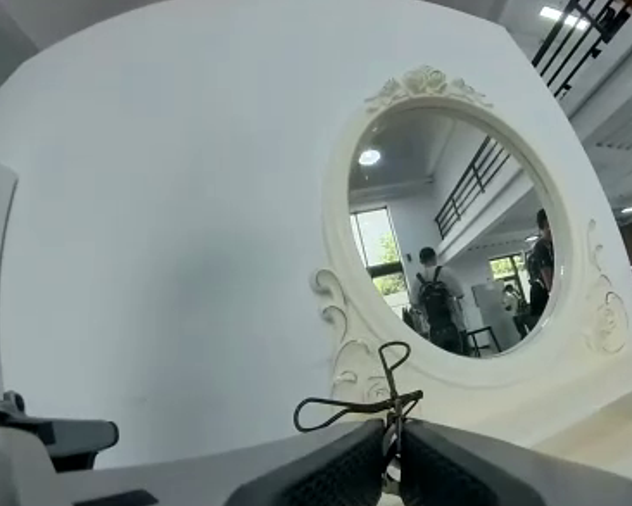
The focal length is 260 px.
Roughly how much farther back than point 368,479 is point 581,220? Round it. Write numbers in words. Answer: twenty-nine centimetres
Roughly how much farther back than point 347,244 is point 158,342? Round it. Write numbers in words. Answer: seven centimetres
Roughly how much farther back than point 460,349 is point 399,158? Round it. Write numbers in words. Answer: seventeen centimetres
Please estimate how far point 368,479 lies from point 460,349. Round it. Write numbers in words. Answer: thirty-nine centimetres
